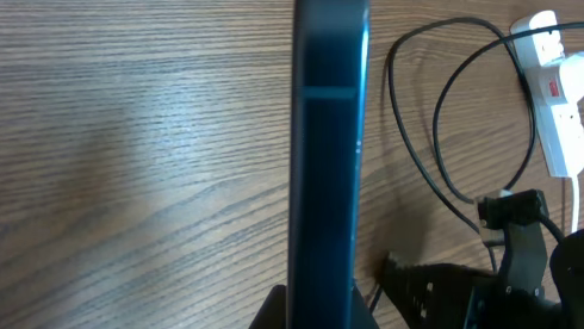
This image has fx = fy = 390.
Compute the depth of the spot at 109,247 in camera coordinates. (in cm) 25.2 cm
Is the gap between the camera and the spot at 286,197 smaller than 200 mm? nope
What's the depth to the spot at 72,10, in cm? 24.1 cm
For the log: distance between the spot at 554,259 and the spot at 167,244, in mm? 234 mm
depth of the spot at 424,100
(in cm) 38.6 cm
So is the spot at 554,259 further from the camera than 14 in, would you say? nope
